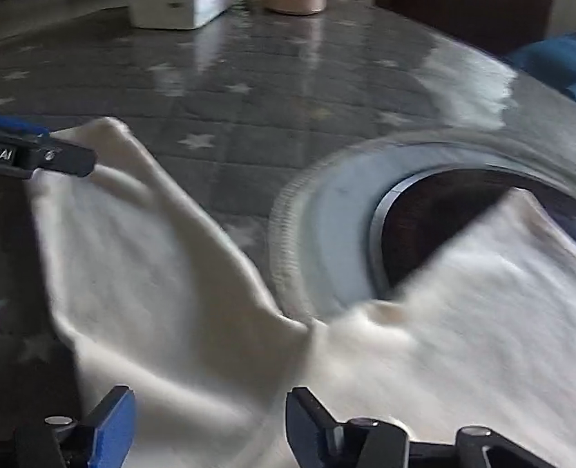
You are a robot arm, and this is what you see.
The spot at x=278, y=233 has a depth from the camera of 0.287 m.
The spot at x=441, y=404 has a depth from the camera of 0.206 m.
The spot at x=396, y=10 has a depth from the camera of 2.322 m.
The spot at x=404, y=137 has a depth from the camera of 0.394 m.
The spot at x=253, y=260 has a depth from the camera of 0.267 m.
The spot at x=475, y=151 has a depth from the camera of 0.393 m.
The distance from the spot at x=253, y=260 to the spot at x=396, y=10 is 2.405 m.
